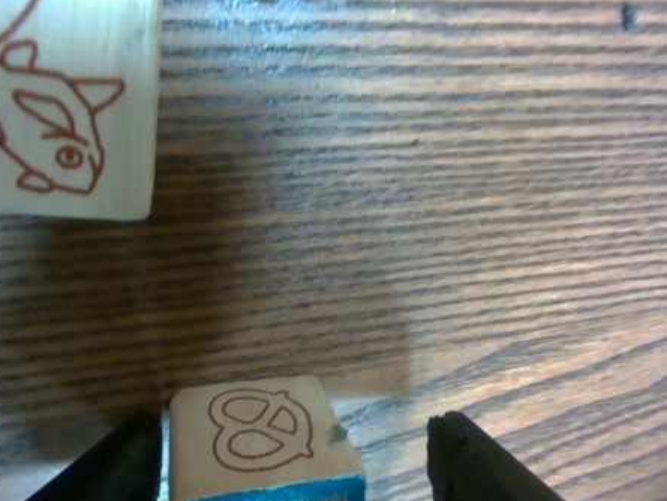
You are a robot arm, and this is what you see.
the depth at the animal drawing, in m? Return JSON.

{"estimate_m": 0.049}

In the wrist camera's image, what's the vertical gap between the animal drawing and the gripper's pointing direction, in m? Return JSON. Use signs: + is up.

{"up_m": 0.066}

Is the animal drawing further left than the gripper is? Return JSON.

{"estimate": true}

